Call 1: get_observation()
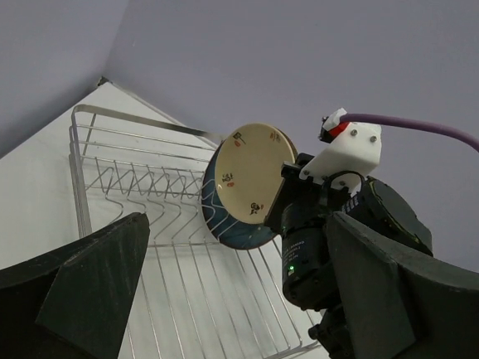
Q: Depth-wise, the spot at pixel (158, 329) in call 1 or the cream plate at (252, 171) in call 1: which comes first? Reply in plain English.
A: Out of the spot at pixel (158, 329) in call 1 and the cream plate at (252, 171) in call 1, closest to the camera is the spot at pixel (158, 329) in call 1.
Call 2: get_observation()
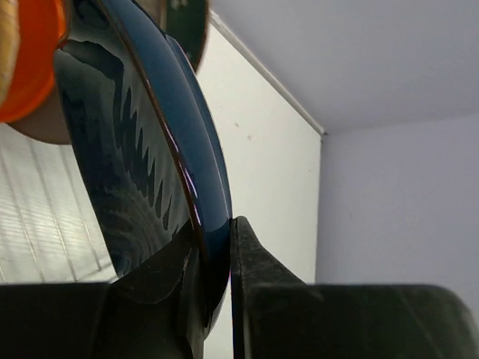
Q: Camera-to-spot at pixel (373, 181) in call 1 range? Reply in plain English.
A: Seen from the camera, the spot at pixel (373, 181) in call 1 lies at a depth of 0.250 meters.
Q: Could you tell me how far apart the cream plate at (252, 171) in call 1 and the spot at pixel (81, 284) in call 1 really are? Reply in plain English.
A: The direct distance between the cream plate at (252, 171) in call 1 and the spot at pixel (81, 284) in call 1 works out to 0.425 meters.
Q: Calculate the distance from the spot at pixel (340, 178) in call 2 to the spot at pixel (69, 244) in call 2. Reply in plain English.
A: Taking depth into account, the spot at pixel (340, 178) in call 2 and the spot at pixel (69, 244) in call 2 are 0.811 meters apart.
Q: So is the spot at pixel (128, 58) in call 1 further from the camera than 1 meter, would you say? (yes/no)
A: no
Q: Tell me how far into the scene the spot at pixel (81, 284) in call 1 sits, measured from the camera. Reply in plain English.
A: The depth of the spot at pixel (81, 284) in call 1 is 0.093 meters.
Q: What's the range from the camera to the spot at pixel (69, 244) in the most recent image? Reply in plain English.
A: Measured from the camera, the spot at pixel (69, 244) in the most recent image is 0.378 meters away.
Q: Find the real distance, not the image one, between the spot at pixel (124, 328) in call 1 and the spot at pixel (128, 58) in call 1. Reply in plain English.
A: The distance of the spot at pixel (124, 328) in call 1 from the spot at pixel (128, 58) in call 1 is about 0.725 meters.
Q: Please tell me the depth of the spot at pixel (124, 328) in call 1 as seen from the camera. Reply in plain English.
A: The distance between the camera and the spot at pixel (124, 328) in call 1 comes out to 0.124 meters.
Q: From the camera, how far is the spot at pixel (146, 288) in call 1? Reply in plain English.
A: From the look of it, the spot at pixel (146, 288) in call 1 is 0.448 meters from the camera.
